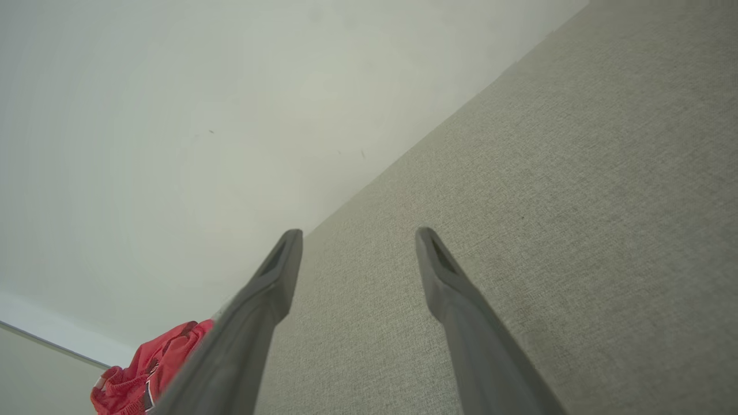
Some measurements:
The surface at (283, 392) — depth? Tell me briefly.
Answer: The camera is 27.4 centimeters from the surface at (283, 392).
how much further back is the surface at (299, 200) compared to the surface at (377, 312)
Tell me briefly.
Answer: Depth difference is 42.9 centimeters.
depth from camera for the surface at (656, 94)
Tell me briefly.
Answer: That's 18.6 centimeters.
